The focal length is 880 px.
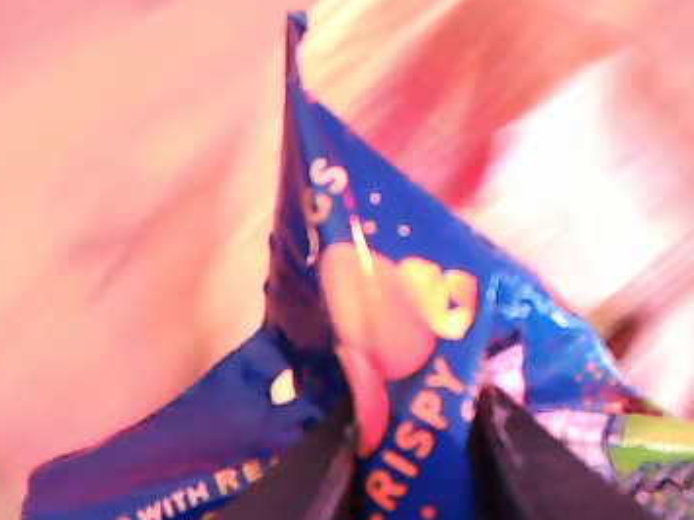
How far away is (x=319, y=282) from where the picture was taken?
112 millimetres

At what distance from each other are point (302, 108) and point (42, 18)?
12.35 inches

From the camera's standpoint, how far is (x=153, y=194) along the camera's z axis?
14.68 inches

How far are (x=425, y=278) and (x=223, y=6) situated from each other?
13.24 inches

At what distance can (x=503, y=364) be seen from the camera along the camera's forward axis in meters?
0.117

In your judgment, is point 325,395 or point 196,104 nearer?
point 325,395

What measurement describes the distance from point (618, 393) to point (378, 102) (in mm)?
303

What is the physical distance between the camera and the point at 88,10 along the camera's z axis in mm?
396

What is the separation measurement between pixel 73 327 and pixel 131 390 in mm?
33

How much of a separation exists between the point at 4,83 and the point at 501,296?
31.8 cm

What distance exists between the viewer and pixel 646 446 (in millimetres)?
120

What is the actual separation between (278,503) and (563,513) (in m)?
0.030

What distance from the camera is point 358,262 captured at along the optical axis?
0.352 ft

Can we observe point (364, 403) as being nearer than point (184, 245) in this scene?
Yes

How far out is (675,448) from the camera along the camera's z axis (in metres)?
0.121

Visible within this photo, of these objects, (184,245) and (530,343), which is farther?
(184,245)

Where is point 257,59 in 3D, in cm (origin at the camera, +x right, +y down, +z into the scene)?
(-4.2, -9.3, 40.9)

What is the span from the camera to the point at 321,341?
0.119 meters

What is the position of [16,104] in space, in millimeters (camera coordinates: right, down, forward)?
(-136, -65, 373)

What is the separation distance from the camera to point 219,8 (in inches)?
16.30

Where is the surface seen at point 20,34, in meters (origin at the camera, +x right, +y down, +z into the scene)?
(-0.139, -0.097, 0.385)
